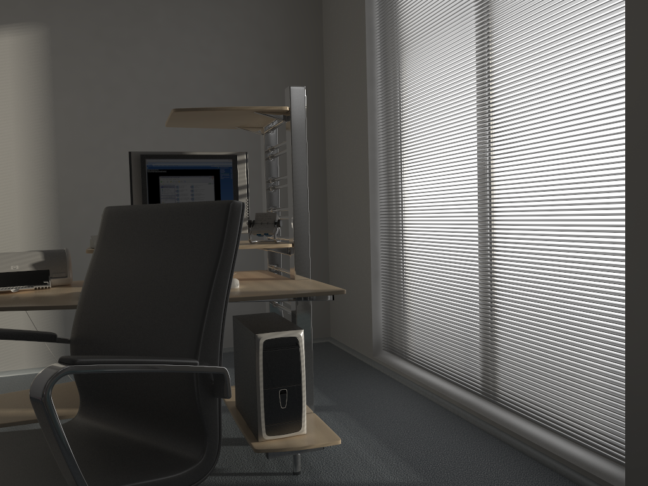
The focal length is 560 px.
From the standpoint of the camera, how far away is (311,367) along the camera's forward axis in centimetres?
247

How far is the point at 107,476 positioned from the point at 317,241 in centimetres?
343

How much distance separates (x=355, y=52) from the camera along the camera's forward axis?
3824mm

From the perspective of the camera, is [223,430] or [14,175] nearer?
[223,430]

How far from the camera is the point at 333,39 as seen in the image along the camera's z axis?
4197mm

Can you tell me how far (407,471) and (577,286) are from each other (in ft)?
3.19

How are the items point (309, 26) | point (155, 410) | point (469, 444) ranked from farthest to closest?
point (309, 26), point (469, 444), point (155, 410)

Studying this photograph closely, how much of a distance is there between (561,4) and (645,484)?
5.76 feet

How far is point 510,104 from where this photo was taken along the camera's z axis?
2.63 meters

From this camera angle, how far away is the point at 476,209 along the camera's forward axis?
292cm

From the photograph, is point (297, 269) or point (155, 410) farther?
point (297, 269)

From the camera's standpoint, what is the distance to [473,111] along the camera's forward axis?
2.91 meters

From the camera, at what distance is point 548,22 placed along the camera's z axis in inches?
87.2

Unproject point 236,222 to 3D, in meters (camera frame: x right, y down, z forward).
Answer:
(-0.20, -0.05, 1.25)

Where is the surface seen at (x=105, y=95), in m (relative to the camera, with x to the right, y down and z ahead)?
(-1.51, -1.02, 3.88)

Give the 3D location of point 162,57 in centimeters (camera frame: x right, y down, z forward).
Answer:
(-115, -132, 400)

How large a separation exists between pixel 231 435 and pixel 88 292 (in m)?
1.40

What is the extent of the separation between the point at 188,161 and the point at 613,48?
5.70 feet

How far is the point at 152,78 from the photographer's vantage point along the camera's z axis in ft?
13.1

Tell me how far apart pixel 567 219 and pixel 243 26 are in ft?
9.71

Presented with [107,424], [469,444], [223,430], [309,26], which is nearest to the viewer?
[107,424]

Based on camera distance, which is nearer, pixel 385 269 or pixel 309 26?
pixel 385 269

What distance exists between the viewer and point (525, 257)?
240cm
